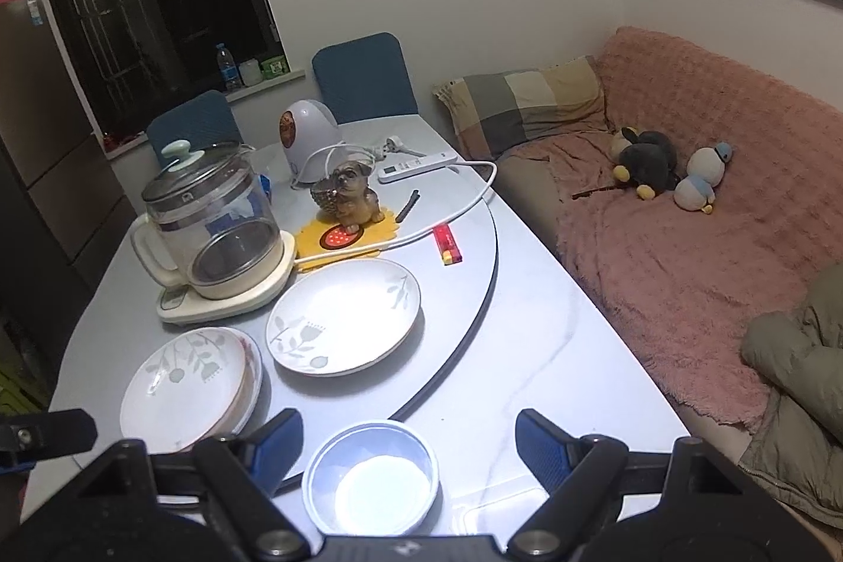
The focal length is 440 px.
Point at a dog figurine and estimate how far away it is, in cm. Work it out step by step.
Position in the image: (358, 202)
Endpoints: (335, 201), (373, 191)
Apparent size = sqrt((373 - 335)**2 + (201 - 191)**2) = 39 px
Real size ~ 5.9 cm
Depth = focal length * real size / apparent size = 440 * 5.9 / 39 = 66.6 cm
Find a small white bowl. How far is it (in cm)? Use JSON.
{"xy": [371, 480], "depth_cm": 39.6}
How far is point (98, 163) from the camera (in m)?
1.482
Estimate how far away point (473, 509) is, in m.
0.355
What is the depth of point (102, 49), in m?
1.331
